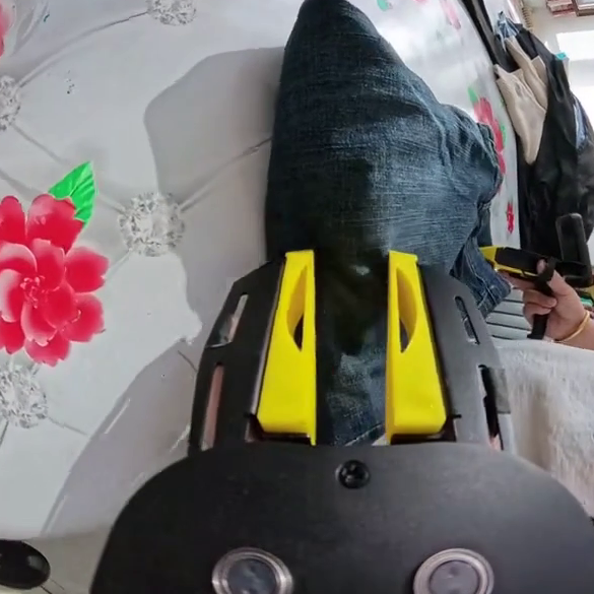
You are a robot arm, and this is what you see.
Operator: Is the spot at pixel <151, 97> located more distant from the camera compared to the spot at pixel <294, 5>? Return JSON.
Robot: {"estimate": false}
Operator: What depth does the camera see the bed at <123, 162> at in inches? Return JSON.
Robot: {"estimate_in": 4.9}
Operator: The spot at pixel <467, 106> is how far from the camera in inches? Return JSON.
Robot: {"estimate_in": 14.6}
Operator: Estimate the distance from the camera to the spot at pixel <535, 166>. Give it in inches. Return JSON.
Robot: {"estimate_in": 24.6}
Operator: What's the z-distance of the spot at pixel <197, 147> from the camera in inches? Return JSON.
Robot: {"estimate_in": 5.7}
